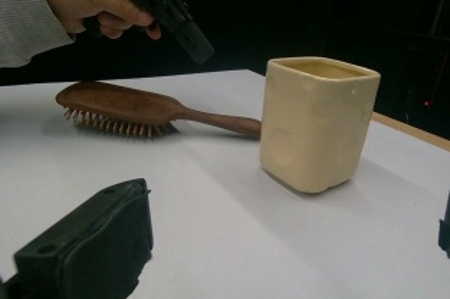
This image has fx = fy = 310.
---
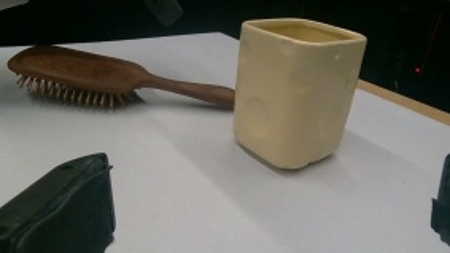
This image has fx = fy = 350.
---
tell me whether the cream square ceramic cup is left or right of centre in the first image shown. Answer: right
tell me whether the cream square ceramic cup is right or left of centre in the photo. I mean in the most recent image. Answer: right
